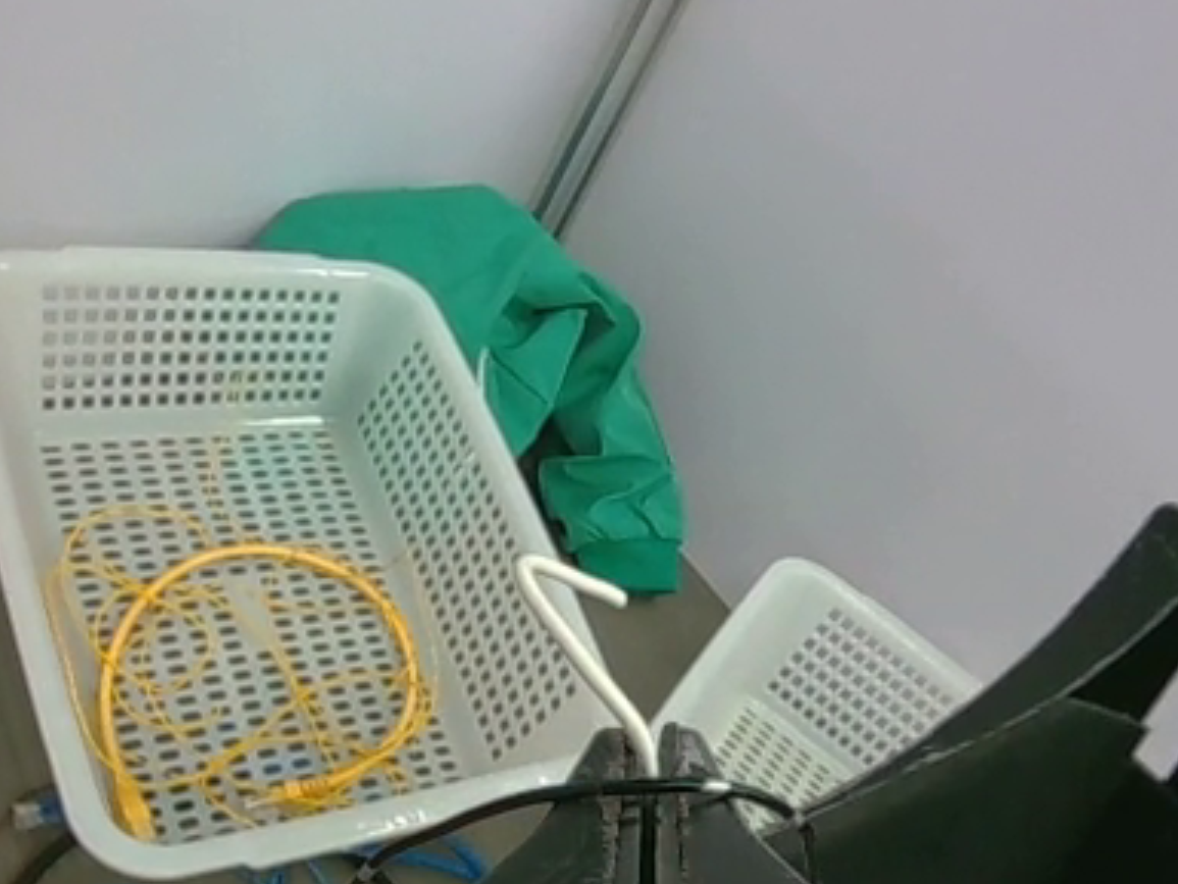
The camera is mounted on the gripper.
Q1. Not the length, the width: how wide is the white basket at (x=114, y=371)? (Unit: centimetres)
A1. About 27.2 centimetres across.

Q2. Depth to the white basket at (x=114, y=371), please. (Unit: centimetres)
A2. It's about 67.6 centimetres away.

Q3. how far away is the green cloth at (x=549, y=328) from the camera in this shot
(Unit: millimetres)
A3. It's about 815 millimetres away.

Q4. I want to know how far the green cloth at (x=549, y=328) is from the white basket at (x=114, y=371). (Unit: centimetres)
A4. Close to 28.0 centimetres.

